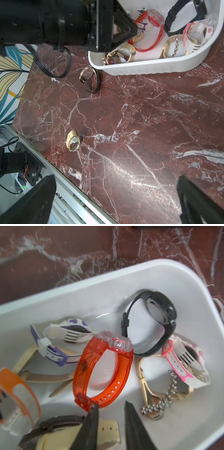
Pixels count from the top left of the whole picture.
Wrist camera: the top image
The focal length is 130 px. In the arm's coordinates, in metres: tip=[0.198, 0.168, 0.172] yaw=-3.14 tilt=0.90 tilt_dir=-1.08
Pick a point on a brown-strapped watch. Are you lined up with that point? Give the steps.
Brown-strapped watch: at (90, 78)
Where the gripper would land if lowered straight down: (159, 164)
Gap right in the image ≈ -0.174 m
Gap up in the image ≈ 0.213 m
Image right, in the arm's axes = (cos(yaw), sin(yaw)) = (cos(-3.14), sin(-3.14)) = (-1.000, -0.002)
Image up, in the arm's axes = (-sin(yaw), cos(yaw)) = (0.002, -1.000)
Move = gap right × image right + gap up × image up = -0.174 × (-1.000, -0.002) + 0.213 × (0.002, -1.000) = (0.174, -0.213) m
Target = tip + move = (0.198, 0.168) + (0.174, -0.213) = (0.372, -0.045) m
Distance to move = √(0.174² + (-0.213)²) = 0.275 m
Lined up (within 0.02 m)? 0.275 ≥ 0.02, so no
